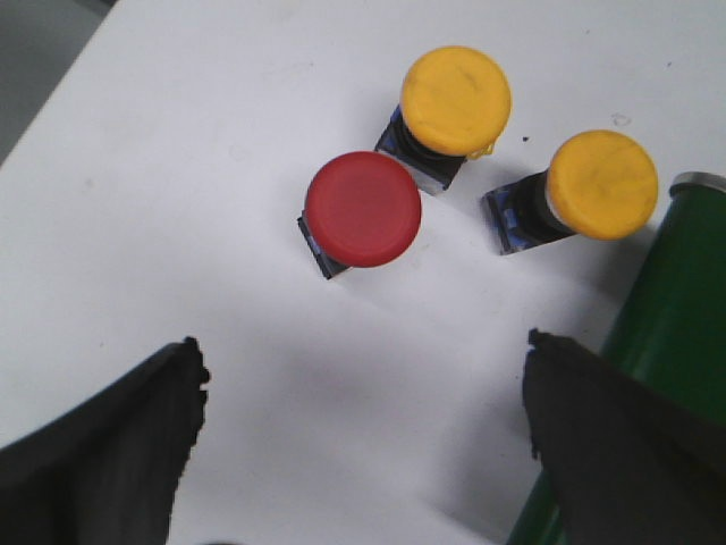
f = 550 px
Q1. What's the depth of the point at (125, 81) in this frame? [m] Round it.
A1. 0.25 meters

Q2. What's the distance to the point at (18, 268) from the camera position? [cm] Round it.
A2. 24 centimeters

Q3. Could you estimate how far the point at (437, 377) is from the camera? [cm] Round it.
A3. 25 centimeters

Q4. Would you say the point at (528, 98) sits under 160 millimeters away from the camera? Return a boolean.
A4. False

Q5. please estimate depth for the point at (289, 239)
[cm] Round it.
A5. 25 centimeters

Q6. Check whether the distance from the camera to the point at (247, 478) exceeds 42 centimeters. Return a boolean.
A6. False

